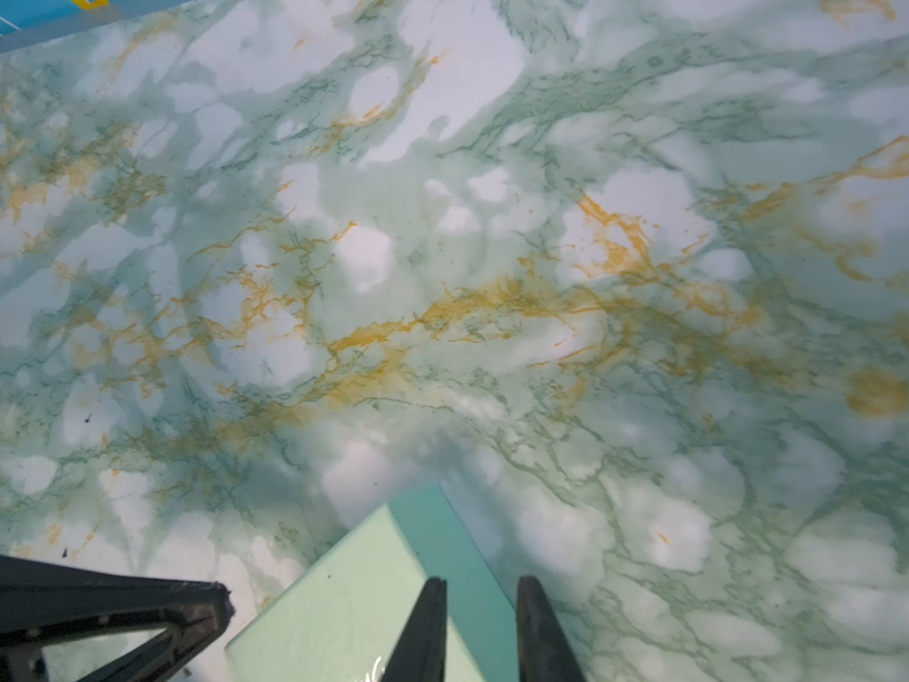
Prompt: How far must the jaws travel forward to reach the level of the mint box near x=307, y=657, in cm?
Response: 2.0 centimetres

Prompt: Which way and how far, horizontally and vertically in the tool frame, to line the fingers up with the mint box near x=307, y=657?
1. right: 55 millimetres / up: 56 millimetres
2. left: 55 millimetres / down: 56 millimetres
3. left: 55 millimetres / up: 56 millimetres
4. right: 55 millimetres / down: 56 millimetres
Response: 2.

